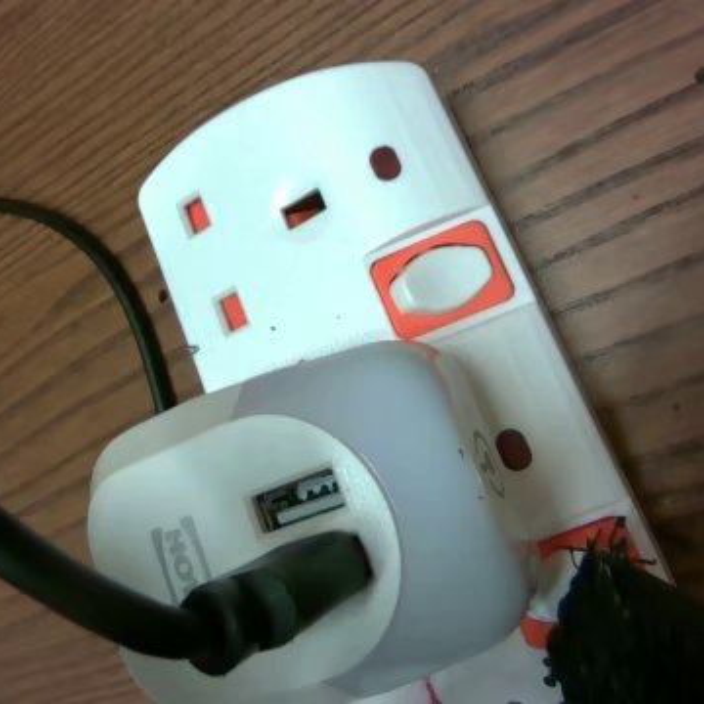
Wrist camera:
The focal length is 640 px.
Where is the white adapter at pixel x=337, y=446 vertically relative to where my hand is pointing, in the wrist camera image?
2.6 centimeters up

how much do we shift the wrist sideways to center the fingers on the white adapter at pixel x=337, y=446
1.0 centimeters right

